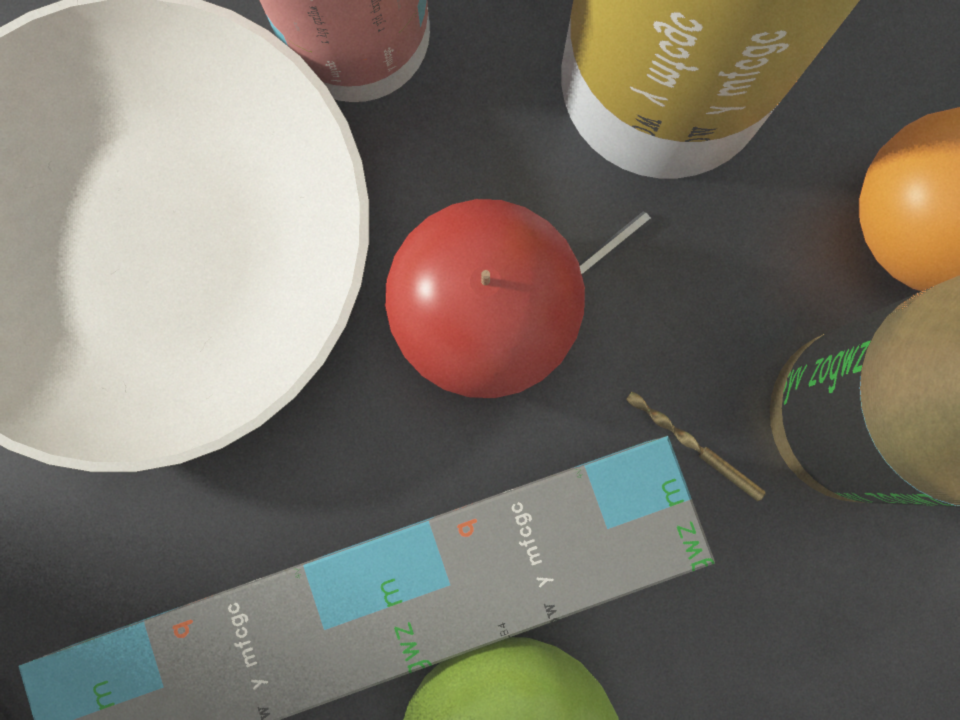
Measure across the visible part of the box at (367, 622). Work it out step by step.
Real span: about 4.1 cm
Opposite edges: (342, 549), (388, 680)
Apparent span = sqrt((388 - 342)^2 + (680 - 549)^2) = 139 px
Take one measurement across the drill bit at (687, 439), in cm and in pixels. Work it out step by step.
Real span: about 5.6 cm
Opposite edges: (629, 395), (762, 497)
Apparent span = sqrt((762 - 629)^2 + (497 - 395)^2) = 168 px
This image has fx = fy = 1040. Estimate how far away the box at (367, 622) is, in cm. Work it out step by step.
Distance = focal length * real span / apparent span = 1040 * 4.1 / 139 = 30.7 cm
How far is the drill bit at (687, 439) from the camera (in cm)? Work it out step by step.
Distance = focal length * real span / apparent span = 1040 * 5.6 / 168 = 34.7 cm
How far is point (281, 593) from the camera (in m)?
0.31
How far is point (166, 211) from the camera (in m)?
0.37
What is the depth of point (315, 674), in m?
0.31
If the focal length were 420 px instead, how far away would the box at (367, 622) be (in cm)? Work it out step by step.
Distance = focal length * real span / apparent span = 420 * 4.1 / 139 = 12.4 cm
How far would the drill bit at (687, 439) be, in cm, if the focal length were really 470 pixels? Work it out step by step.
Distance = focal length * real span / apparent span = 470 * 5.6 / 168 = 15.7 cm
